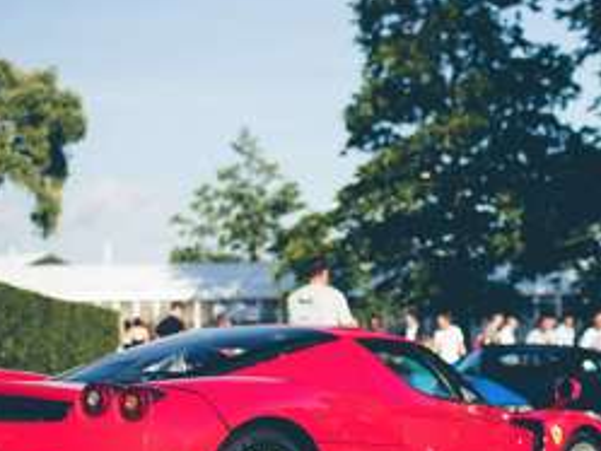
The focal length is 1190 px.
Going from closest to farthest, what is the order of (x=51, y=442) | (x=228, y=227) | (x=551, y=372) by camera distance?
(x=51, y=442) → (x=551, y=372) → (x=228, y=227)

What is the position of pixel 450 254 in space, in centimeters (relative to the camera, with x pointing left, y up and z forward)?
(-459, -89, 3631)

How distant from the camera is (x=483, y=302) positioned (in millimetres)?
35833

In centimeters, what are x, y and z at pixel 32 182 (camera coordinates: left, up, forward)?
(956, 154, 4340)

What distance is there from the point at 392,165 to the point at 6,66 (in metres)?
15.7

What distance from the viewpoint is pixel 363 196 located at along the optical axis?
37.2m

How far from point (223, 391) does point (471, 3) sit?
34.6 m

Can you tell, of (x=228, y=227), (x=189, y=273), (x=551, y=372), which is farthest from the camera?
(x=228, y=227)

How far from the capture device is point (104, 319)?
1420 inches

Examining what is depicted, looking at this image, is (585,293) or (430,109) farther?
(430,109)

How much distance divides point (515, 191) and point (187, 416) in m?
26.4

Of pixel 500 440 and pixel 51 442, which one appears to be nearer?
pixel 51 442

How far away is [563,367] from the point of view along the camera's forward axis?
1150cm

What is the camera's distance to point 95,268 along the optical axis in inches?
2542

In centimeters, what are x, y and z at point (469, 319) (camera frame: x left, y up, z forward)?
(-520, -289, 3634)

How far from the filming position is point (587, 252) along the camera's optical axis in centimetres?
2735

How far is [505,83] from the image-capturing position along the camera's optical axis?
121ft

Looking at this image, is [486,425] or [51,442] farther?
[486,425]

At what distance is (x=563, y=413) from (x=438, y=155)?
29.8 m

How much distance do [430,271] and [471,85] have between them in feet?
19.5

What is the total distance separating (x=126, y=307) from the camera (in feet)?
201

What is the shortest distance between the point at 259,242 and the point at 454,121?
40.5 metres

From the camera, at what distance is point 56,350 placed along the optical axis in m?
28.8
